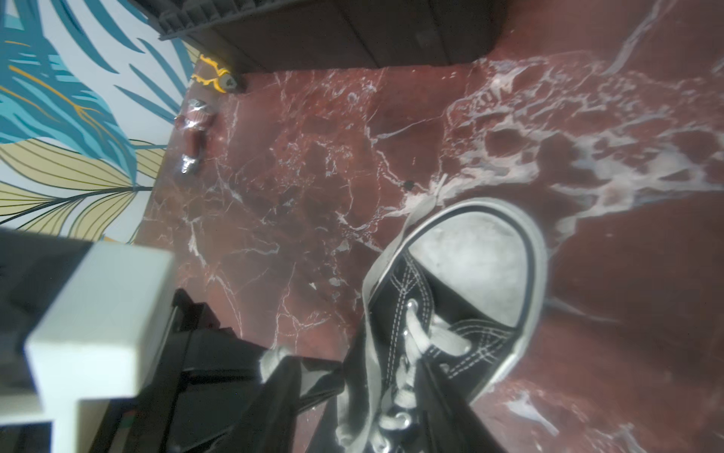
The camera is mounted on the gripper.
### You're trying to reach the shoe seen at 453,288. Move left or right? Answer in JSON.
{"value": "right"}

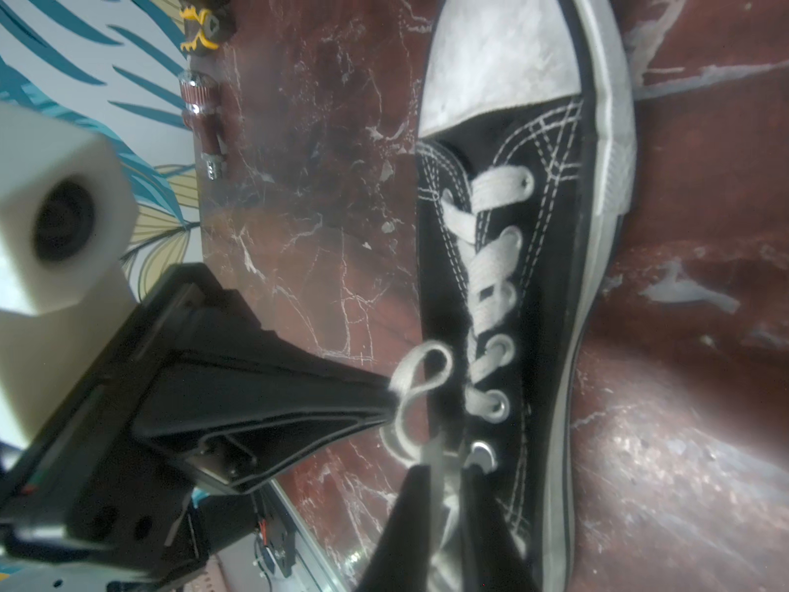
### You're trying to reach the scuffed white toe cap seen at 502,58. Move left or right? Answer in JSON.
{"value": "right"}

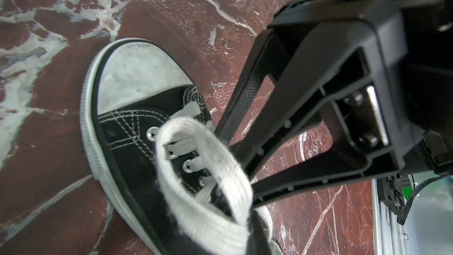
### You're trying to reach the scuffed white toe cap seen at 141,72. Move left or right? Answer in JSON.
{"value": "left"}

